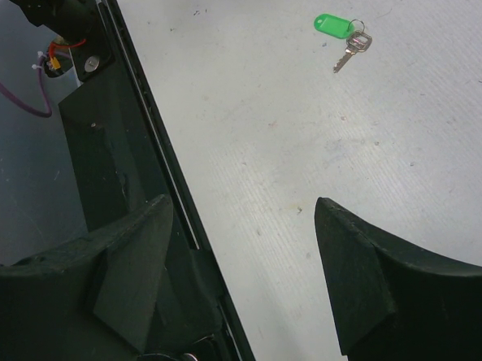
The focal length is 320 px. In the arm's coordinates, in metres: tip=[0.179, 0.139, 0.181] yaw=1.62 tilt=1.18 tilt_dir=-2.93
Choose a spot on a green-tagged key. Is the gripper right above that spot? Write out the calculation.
Green-tagged key: pixel (340, 28)
Spot straight below the gripper: (315, 232)
Gap right in the image ≈ 0.043 m
Gap up in the image ≈ 0.225 m
Image right, in the arm's axes = (cos(yaw), sin(yaw)) = (cos(1.62), sin(1.62)) = (-0.049, 0.999)
Image up, in the arm's axes = (-sin(yaw), cos(yaw)) = (-0.999, -0.049)
Move = gap right * image right + gap up * image up = 0.043 * (-0.049, 0.999) + 0.225 * (-0.999, -0.049) = (-0.227, 0.032) m
Goal = tip + move = (0.179, 0.139) + (-0.227, 0.032) = (-0.048, 0.171) m
Distance to move = sqrt((-0.227)^2 + 0.032^2) = 0.229 m
Lined up (within 0.02 m)? 0.229 >= 0.02, so no
